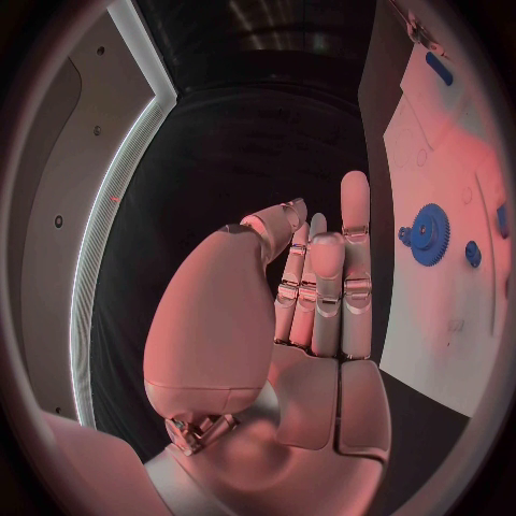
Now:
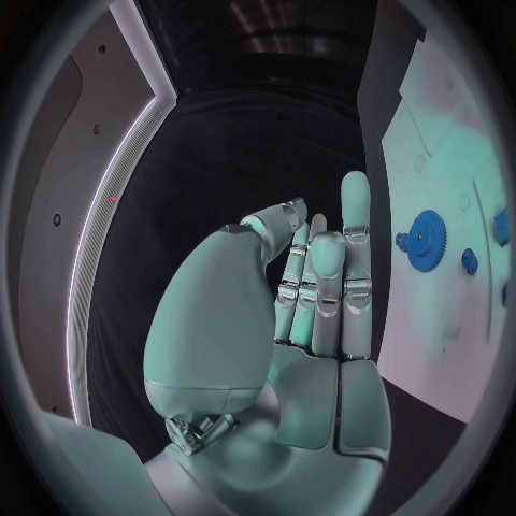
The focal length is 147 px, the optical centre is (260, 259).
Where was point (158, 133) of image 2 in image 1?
[159, 133]
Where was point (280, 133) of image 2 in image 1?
[280, 131]
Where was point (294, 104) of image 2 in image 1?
[294, 102]
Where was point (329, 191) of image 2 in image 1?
[330, 188]
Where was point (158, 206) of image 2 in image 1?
[159, 206]
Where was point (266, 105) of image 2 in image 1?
[266, 103]
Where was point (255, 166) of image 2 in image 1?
[255, 163]
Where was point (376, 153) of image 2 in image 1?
[378, 148]
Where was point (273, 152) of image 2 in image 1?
[274, 149]
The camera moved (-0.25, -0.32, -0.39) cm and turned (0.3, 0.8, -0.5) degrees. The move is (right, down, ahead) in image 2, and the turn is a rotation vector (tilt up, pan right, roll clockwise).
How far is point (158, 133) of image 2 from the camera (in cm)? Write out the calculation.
Match in image 1: (159, 133)
Lens distortion: too large to triangulate
Depth ≈ 87.4 cm
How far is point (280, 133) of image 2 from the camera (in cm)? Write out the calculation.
Match in image 1: (280, 131)
Lens distortion: too large to triangulate
Depth ≈ 61.9 cm
